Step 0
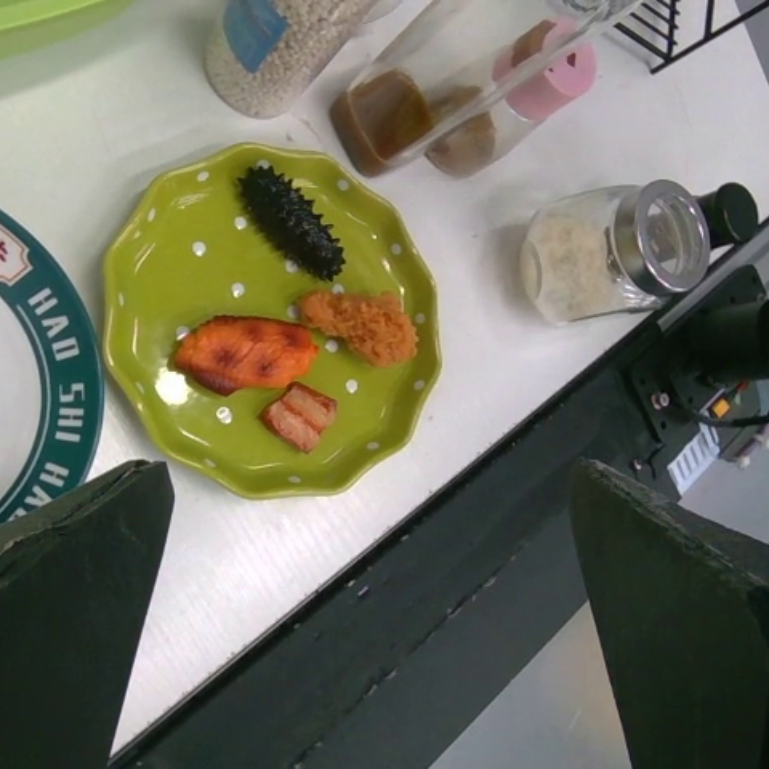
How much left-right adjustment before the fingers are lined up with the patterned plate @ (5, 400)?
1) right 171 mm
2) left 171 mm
2
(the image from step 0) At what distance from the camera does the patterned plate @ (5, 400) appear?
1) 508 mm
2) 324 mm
2
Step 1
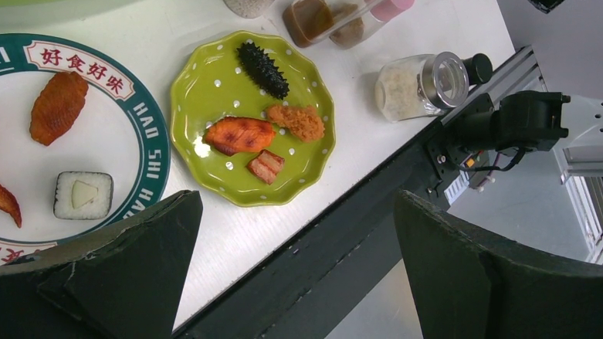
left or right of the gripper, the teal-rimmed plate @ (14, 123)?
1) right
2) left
2
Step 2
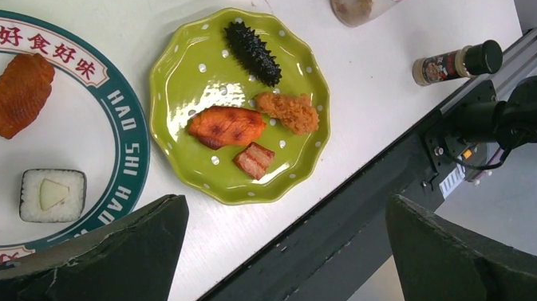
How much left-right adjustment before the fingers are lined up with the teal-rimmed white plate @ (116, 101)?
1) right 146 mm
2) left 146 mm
2
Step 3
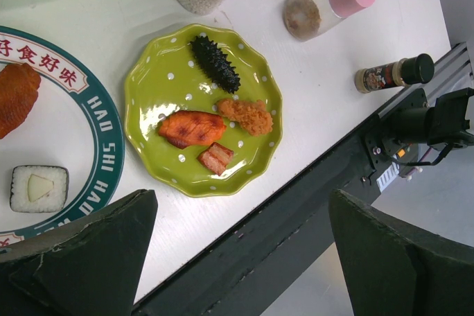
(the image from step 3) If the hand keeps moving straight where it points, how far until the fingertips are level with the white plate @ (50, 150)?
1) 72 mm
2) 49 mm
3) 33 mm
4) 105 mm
4
